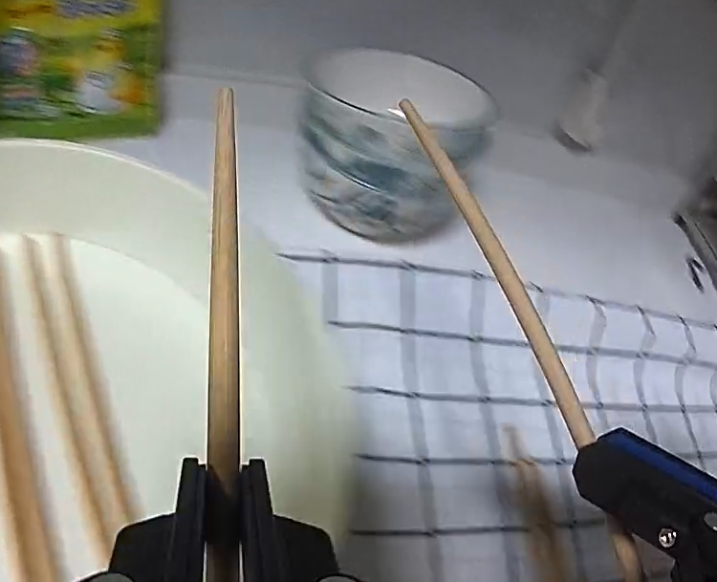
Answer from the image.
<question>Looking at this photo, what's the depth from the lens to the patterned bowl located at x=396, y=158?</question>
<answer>Seen from the camera, the patterned bowl located at x=396, y=158 lies at a depth of 12.5 inches.</answer>
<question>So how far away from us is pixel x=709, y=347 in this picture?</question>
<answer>Pixel x=709, y=347 appears at a camera distance of 15.7 inches.</answer>
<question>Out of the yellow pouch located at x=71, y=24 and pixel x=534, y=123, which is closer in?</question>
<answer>Depth-wise, of the yellow pouch located at x=71, y=24 and pixel x=534, y=123, the nearer is the yellow pouch located at x=71, y=24.</answer>
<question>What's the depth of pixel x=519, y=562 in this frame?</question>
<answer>The distance from the camera to pixel x=519, y=562 is 10.8 inches.</answer>
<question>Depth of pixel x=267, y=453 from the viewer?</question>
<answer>The distance from the camera to pixel x=267, y=453 is 9.7 inches.</answer>
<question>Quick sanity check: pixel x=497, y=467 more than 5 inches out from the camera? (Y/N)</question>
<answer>Y</answer>
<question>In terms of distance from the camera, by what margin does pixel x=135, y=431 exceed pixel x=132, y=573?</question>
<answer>How much farther pixel x=135, y=431 is than pixel x=132, y=573 from the camera: 6.2 inches.</answer>
